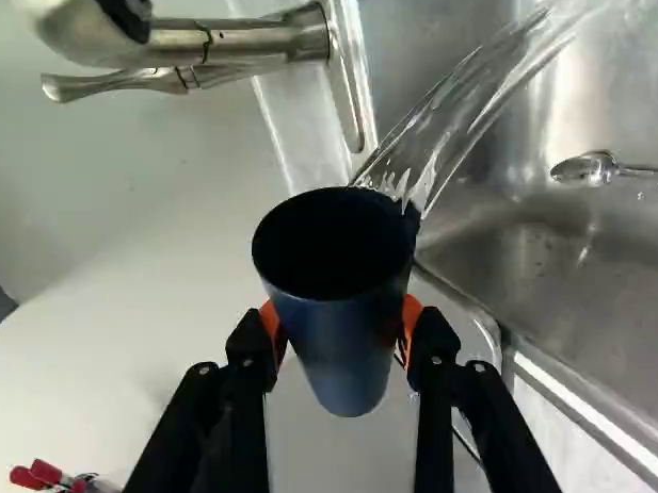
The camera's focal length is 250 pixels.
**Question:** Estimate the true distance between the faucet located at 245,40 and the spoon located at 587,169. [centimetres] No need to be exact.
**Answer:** 38 cm

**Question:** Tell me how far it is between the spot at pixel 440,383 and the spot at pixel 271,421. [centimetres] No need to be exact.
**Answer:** 40 cm

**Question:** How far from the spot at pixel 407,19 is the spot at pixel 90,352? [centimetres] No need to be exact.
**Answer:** 65 cm

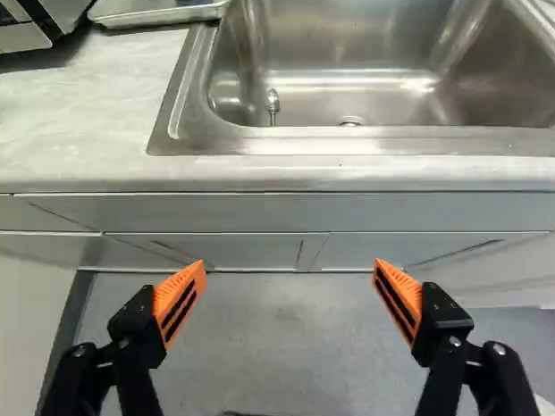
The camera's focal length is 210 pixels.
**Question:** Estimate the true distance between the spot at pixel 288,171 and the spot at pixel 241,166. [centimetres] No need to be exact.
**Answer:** 5 cm

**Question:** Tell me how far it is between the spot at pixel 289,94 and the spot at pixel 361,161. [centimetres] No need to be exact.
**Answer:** 45 cm

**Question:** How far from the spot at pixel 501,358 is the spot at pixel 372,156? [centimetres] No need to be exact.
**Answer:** 20 cm

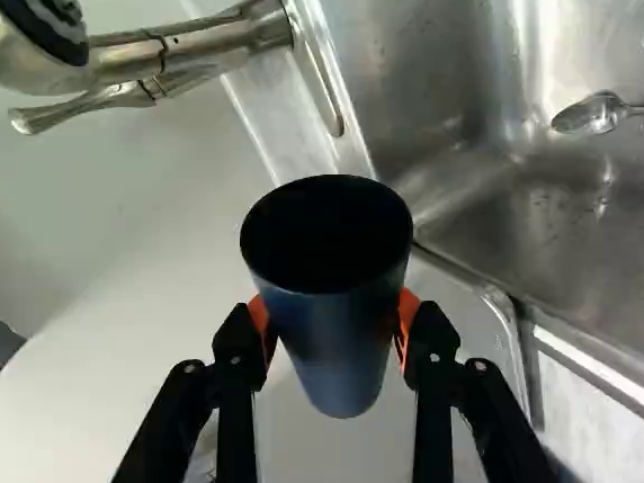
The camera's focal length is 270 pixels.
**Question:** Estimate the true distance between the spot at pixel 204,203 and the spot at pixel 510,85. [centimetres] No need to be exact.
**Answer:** 43 cm

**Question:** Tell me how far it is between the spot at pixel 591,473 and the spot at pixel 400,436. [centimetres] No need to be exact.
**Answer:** 20 cm

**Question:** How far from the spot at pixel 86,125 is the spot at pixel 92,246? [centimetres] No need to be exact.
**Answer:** 16 cm

